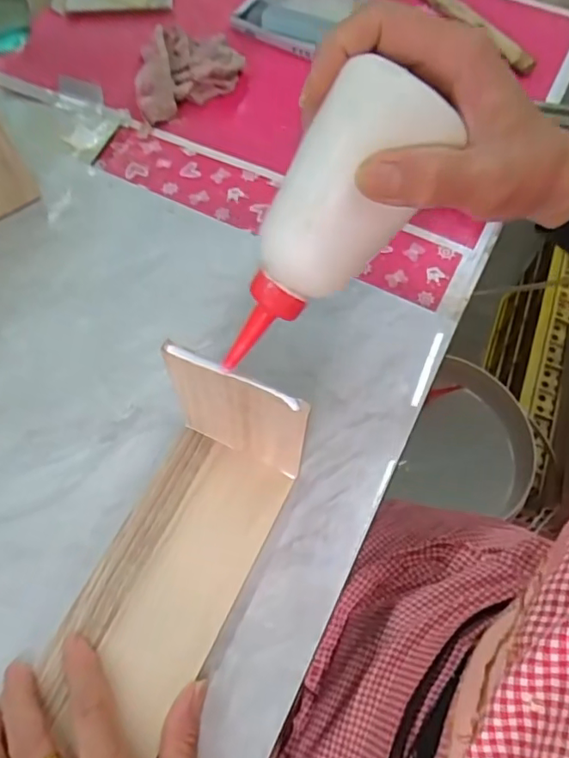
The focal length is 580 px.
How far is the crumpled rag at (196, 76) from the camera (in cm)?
59.7
